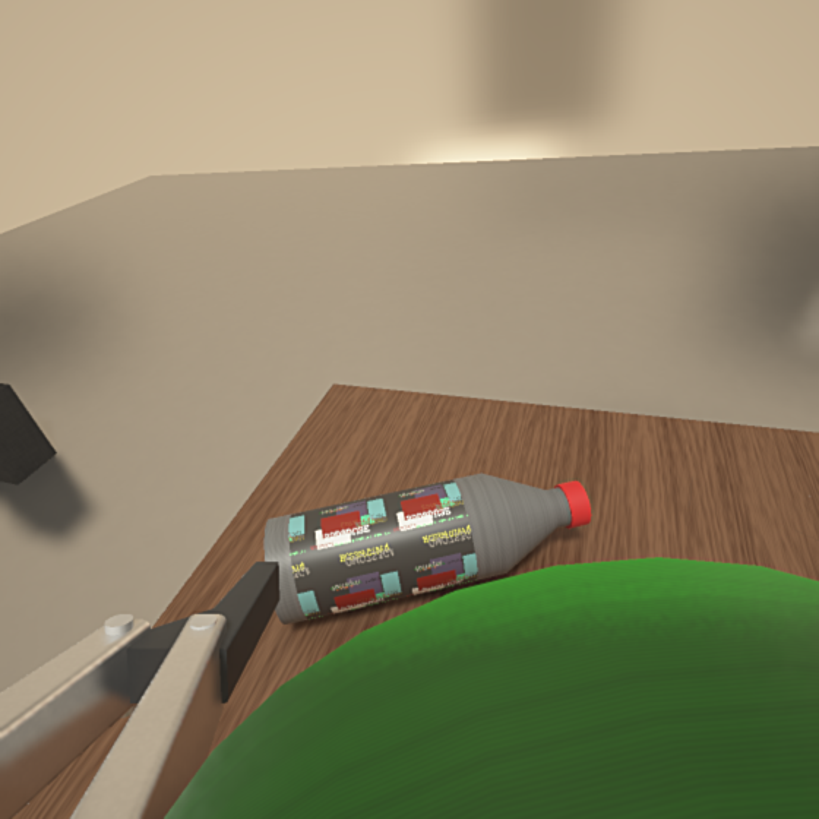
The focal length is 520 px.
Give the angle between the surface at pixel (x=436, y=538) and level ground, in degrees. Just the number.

43

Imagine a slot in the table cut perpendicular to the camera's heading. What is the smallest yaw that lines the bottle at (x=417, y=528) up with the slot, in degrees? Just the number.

11

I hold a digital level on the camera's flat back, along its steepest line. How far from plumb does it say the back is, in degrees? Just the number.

37

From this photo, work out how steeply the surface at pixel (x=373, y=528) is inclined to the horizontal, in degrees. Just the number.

18

